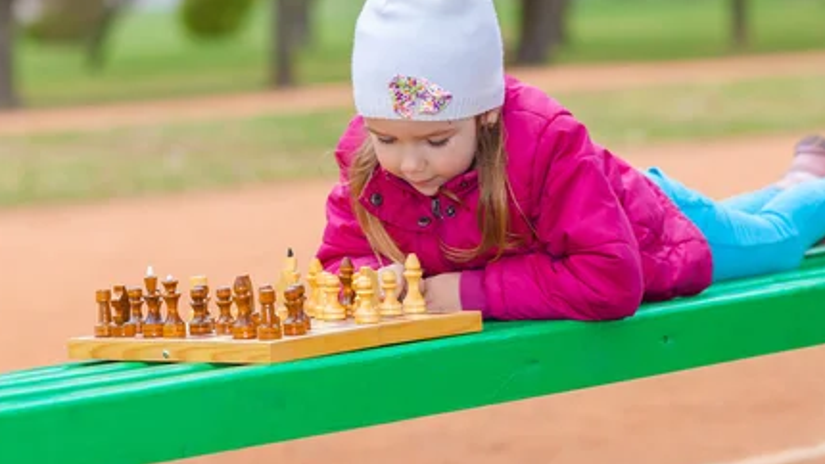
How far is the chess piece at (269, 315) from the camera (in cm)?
338.7
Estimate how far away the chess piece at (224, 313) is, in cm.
349.0
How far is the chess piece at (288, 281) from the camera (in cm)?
353.4
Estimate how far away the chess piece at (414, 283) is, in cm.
362.5
